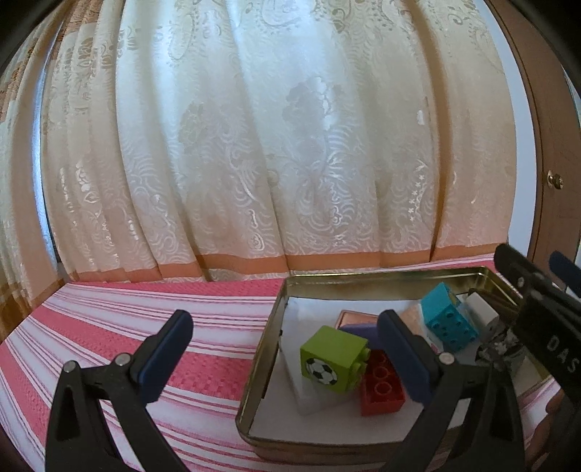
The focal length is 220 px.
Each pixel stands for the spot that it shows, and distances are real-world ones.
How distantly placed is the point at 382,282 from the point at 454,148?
0.810 feet

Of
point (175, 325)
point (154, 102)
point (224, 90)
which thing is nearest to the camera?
point (175, 325)

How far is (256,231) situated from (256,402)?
244 mm

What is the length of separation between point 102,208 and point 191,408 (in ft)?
1.26

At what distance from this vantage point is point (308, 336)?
0.22 m

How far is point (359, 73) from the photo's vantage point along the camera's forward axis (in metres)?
0.26

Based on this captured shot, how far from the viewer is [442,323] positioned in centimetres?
15.4

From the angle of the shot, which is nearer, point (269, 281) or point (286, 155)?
point (286, 155)

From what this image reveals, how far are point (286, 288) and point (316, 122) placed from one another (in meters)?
0.22

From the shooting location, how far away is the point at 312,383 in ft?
0.47

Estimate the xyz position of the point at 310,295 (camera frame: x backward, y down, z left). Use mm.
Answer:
(-272, 59, -33)

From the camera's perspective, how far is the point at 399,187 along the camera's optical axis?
1.002 feet

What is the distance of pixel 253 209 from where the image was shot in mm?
320

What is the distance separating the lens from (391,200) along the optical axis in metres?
0.32

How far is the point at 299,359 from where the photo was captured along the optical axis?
17.1cm

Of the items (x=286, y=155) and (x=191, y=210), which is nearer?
(x=286, y=155)

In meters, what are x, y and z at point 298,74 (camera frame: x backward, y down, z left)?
(-0.239, -0.241, -0.020)

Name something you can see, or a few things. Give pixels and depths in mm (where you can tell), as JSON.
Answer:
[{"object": "purple block", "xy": [363, 331]}, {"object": "lime green block", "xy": [332, 358], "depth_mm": 128}, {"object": "woven cloth", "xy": [203, 349], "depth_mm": 225}, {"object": "red studded brick", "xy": [381, 390], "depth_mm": 131}, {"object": "cream brocade curtain", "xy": [254, 145], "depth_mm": 285}, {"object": "teal studded block", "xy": [449, 321], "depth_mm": 150}]
